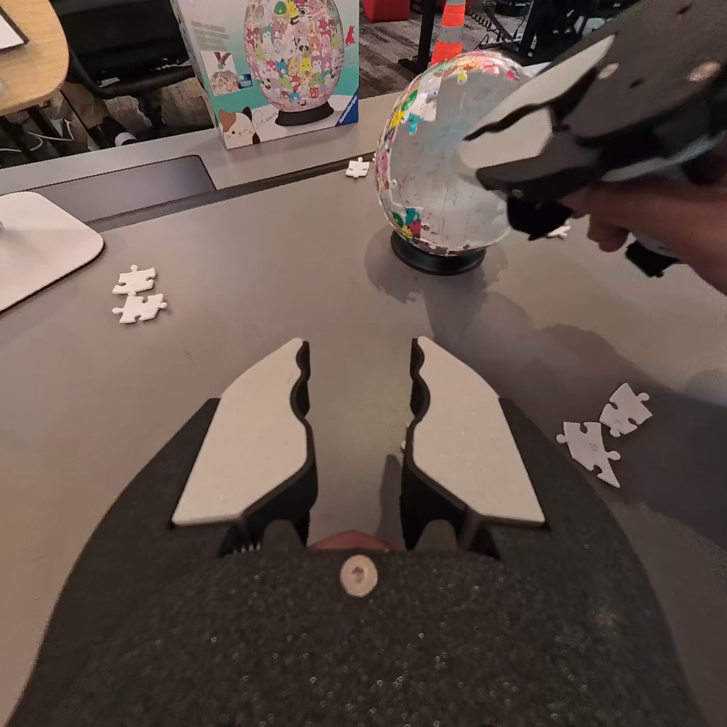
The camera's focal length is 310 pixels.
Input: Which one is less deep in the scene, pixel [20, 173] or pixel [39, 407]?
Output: It's pixel [39, 407].
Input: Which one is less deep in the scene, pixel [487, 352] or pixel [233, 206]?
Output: It's pixel [487, 352].
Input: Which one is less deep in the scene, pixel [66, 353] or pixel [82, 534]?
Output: It's pixel [82, 534].
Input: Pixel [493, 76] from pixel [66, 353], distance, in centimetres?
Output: Somewhere around 34.6 centimeters.
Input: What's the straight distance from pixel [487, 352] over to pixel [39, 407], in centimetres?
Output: About 31.5 centimeters, straight-line.
